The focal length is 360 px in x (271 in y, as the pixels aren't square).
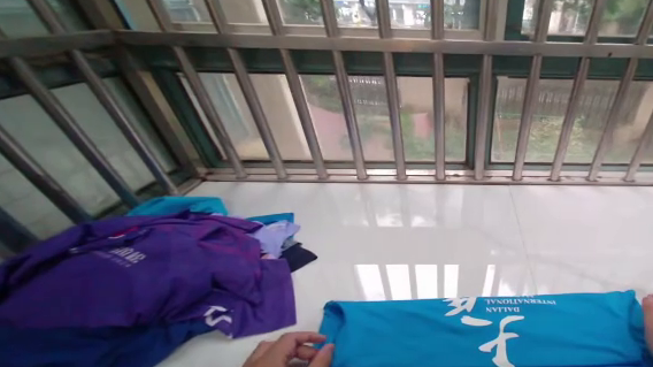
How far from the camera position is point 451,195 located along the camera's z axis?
940mm

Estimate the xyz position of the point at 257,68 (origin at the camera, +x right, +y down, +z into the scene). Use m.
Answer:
(-0.134, -0.338, 0.916)

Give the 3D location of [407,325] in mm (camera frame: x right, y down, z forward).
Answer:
(113, 276, 519)

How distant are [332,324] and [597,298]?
418mm

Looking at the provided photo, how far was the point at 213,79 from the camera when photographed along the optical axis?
2471mm

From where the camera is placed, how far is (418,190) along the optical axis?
37.26 inches

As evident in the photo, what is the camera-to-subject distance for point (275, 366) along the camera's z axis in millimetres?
456

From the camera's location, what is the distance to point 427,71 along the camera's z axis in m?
0.762

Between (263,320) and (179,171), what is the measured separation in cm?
62.5

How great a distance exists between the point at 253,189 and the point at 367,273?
21.46 inches

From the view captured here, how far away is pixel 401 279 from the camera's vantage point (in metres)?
1.289

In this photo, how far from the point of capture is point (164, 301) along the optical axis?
0.612 m

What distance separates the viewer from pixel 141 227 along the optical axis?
70.6 cm

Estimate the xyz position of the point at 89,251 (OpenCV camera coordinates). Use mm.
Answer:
(-303, 126, 665)

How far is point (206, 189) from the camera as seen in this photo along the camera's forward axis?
1.121m
